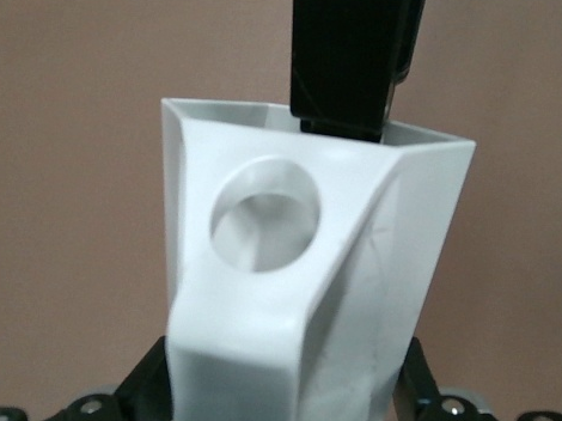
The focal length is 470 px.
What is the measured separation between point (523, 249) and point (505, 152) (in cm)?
12.0

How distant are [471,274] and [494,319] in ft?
0.185

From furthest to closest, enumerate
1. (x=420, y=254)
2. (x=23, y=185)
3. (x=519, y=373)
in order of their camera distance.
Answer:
1. (x=23, y=185)
2. (x=519, y=373)
3. (x=420, y=254)

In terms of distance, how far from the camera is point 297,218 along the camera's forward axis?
120mm

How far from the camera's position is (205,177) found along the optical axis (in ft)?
0.367

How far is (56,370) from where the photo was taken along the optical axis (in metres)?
0.500

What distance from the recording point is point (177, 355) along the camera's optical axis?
10.1 centimetres

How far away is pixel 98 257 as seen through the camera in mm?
522

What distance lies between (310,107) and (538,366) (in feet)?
1.653

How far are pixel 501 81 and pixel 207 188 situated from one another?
0.567 metres

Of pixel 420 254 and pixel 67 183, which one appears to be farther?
pixel 67 183

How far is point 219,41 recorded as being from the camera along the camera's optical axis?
0.574 m

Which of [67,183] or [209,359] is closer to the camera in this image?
[209,359]

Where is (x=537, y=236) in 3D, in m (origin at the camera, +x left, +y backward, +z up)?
(-0.306, -0.530, -0.031)

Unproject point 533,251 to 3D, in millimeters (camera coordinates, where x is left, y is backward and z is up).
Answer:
(-299, -526, -49)

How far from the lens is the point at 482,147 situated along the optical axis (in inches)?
21.63

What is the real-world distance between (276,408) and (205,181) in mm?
55

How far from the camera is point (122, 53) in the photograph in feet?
1.868

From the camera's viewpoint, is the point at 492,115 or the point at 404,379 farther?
the point at 492,115

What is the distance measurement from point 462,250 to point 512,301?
81mm

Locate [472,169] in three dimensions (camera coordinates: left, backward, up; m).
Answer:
(-0.232, -0.544, 0.050)

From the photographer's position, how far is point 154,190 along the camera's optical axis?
0.537 metres

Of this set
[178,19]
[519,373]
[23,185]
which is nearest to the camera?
[519,373]
